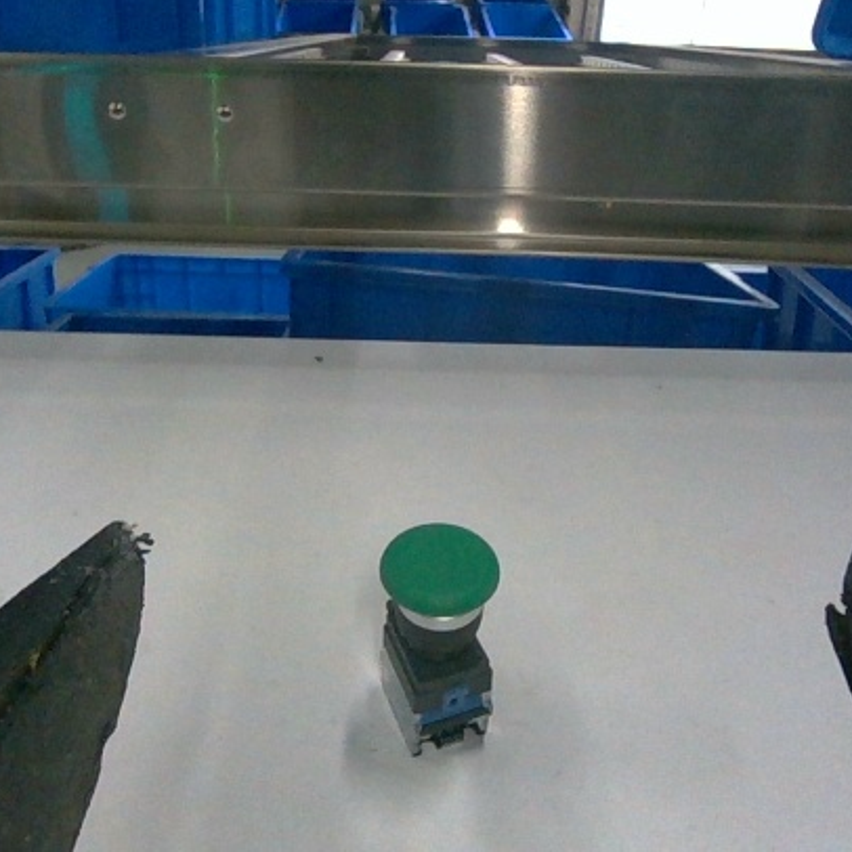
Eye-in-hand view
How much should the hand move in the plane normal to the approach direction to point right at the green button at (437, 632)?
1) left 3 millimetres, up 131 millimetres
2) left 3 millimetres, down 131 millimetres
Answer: 2
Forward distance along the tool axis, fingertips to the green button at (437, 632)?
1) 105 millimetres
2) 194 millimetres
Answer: 1
